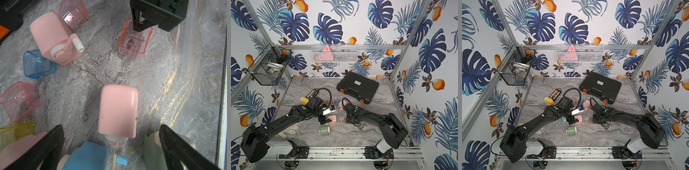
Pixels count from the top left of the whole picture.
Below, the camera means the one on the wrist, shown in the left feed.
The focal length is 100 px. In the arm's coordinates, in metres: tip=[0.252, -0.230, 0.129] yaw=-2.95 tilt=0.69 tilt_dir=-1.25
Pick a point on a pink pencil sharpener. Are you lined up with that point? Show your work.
Pink pencil sharpener: at (118, 110)
Spot straight below the gripper: (115, 120)
Gap right in the picture ≈ 0.003 m
Gap up in the picture ≈ 0.013 m
Picture right, in the arm's axes = (cos(yaw), sin(yaw)) = (cos(-2.95), sin(-2.95)) = (-0.982, -0.190)
Picture up, in the arm's axes = (-sin(yaw), cos(yaw)) = (0.190, -0.982)
Move = gap right × picture right + gap up × picture up = 0.003 × (-0.982, -0.190) + 0.013 × (0.190, -0.982) = (0.000, -0.013) m
Target = tip + move = (0.252, -0.230) + (0.000, -0.013) = (0.252, -0.243) m
Distance to move = √(0.000² + (-0.013)²) = 0.013 m
Lined up (within 0.02 m)? 0.013 < 0.02, so yes
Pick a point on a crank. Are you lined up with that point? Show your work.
Crank: at (68, 45)
Spot straight below the gripper: (115, 120)
Gap right in the picture ≈ -0.073 m
Gap up in the picture ≈ 0.104 m
Picture right, in the arm's axes = (cos(yaw), sin(yaw)) = (cos(-2.95), sin(-2.95)) = (-0.982, -0.190)
Picture up, in the arm's axes = (-sin(yaw), cos(yaw)) = (0.190, -0.982)
Move = gap right × picture right + gap up × picture up = -0.073 × (-0.982, -0.190) + 0.104 × (0.190, -0.982) = (0.091, -0.088) m
Target = tip + move = (0.252, -0.230) + (0.091, -0.088) = (0.343, -0.318) m
Distance to move = √(0.091² + (-0.088)²) = 0.127 m
Lined up (within 0.02 m)? 0.127 ≥ 0.02, so no
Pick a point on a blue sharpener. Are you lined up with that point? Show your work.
Blue sharpener: at (88, 156)
Spot straight below the gripper: (115, 120)
Gap right in the picture ≈ -0.044 m
Gap up in the picture ≈ -0.054 m
Picture right, in the arm's axes = (cos(yaw), sin(yaw)) = (cos(-2.95), sin(-2.95)) = (-0.982, -0.190)
Picture up, in the arm's axes = (-sin(yaw), cos(yaw)) = (0.190, -0.982)
Move = gap right × picture right + gap up × picture up = -0.044 × (-0.982, -0.190) + (-0.054) × (0.190, -0.982) = (0.033, 0.061) m
Target = tip + move = (0.252, -0.230) + (0.033, 0.061) = (0.285, -0.169) m
Distance to move = √(0.033² + 0.061²) = 0.069 m
Lined up (within 0.02 m)? 0.069 ≥ 0.02, so no
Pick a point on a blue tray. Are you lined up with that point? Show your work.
Blue tray: at (36, 65)
Spot straight below the gripper: (115, 120)
Gap right in the picture ≈ -0.191 m
Gap up in the picture ≈ 0.097 m
Picture right, in the arm's axes = (cos(yaw), sin(yaw)) = (cos(-2.95), sin(-2.95)) = (-0.982, -0.190)
Picture up, in the arm's axes = (-sin(yaw), cos(yaw)) = (0.190, -0.982)
Move = gap right × picture right + gap up × picture up = -0.191 × (-0.982, -0.190) + 0.097 × (0.190, -0.982) = (0.206, -0.059) m
Target = tip + move = (0.252, -0.230) + (0.206, -0.059) = (0.458, -0.289) m
Distance to move = √(0.206² + (-0.059)²) = 0.214 m
Lined up (within 0.02 m)? 0.214 ≥ 0.02, so no
